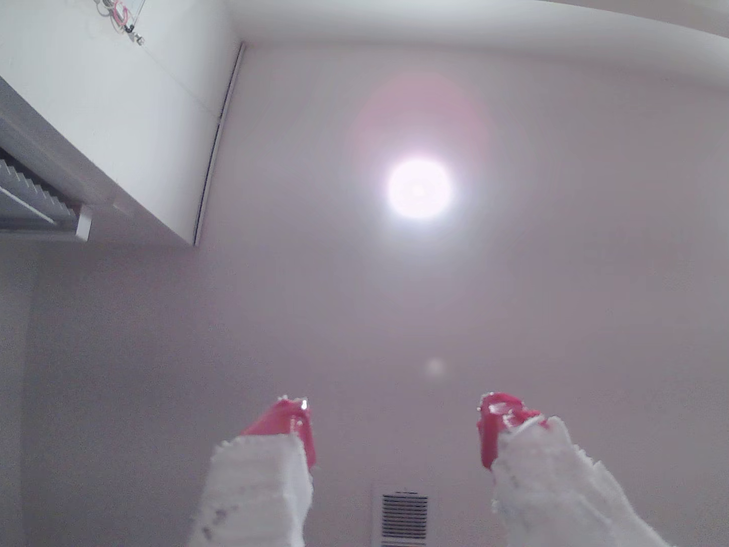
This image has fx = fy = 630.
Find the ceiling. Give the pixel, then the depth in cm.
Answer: (600, 315), 41.8 cm
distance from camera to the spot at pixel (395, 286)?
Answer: It's roughly 43.3 cm from the lens.
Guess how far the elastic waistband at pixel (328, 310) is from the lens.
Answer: There isn't an elastic waistband in this view.
